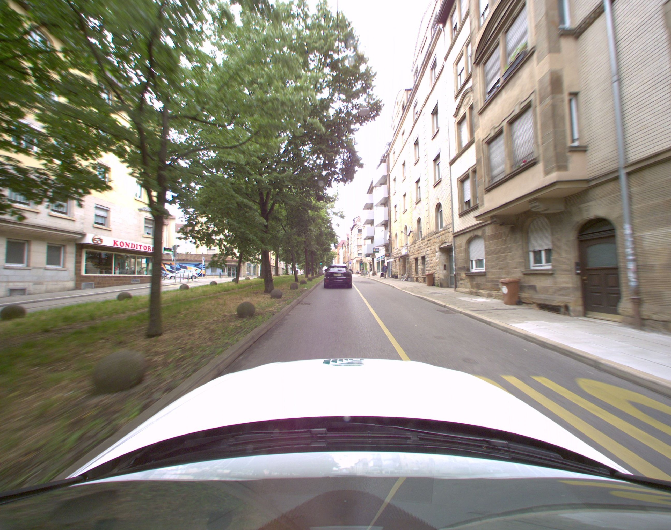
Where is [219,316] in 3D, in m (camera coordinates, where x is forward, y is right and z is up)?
(6.99, -3.36, -1.45)

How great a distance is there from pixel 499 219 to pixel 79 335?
40.2ft

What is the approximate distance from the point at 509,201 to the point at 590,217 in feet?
6.98

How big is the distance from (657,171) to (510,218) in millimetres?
4106

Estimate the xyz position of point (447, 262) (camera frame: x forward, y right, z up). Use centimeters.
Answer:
(1618, 694, 6)

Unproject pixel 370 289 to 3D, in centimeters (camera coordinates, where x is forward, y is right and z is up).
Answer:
(1648, 196, -167)

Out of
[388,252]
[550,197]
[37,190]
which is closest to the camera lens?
[37,190]

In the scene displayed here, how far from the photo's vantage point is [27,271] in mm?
14810

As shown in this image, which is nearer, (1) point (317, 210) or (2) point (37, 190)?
(2) point (37, 190)

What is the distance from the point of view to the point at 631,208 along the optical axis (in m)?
5.54

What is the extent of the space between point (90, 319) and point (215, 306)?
3.01 metres

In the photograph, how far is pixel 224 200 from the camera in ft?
24.5

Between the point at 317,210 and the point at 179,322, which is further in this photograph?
the point at 317,210

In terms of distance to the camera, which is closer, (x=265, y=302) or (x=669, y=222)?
(x=669, y=222)

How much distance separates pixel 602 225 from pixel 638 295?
78.2 inches

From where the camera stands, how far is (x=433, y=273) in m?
17.4

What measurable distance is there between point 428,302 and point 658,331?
637cm

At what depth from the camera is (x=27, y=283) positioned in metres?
14.7

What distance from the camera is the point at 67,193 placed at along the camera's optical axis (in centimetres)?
594

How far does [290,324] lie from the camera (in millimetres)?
6667

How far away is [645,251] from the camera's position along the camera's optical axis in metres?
5.30

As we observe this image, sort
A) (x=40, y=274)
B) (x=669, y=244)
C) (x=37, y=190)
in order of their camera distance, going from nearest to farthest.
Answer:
1. (x=669, y=244)
2. (x=37, y=190)
3. (x=40, y=274)

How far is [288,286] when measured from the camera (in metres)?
16.3
